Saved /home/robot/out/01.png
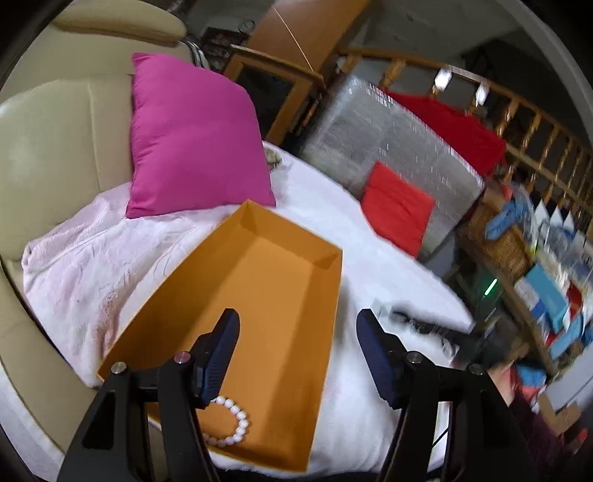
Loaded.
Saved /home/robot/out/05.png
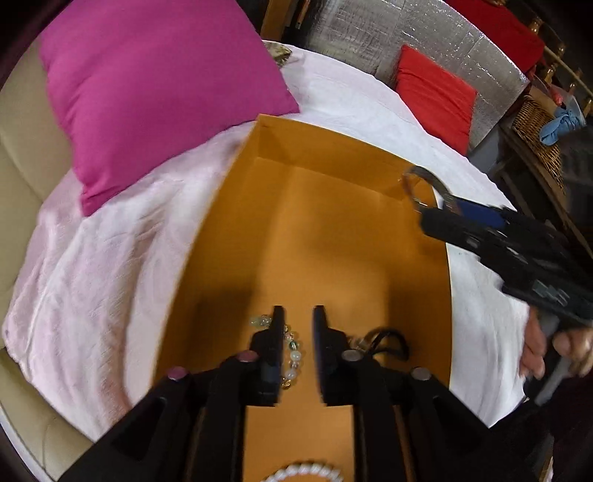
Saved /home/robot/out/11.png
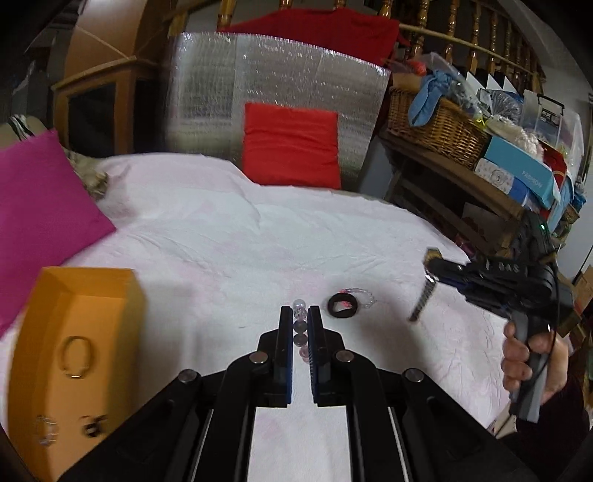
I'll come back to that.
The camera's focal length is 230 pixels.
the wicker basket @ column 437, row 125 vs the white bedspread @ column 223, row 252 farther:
the wicker basket
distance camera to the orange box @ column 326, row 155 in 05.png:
9.6 in
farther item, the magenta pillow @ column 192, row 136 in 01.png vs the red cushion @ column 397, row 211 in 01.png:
the red cushion
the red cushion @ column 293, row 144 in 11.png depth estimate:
32.2 in
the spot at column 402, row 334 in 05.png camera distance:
7.7 in
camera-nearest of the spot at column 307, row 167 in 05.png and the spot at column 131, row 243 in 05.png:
the spot at column 131, row 243 in 05.png
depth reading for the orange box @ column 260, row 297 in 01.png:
13.1 in
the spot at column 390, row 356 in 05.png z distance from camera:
7.1 in
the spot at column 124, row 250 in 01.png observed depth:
10.7 in
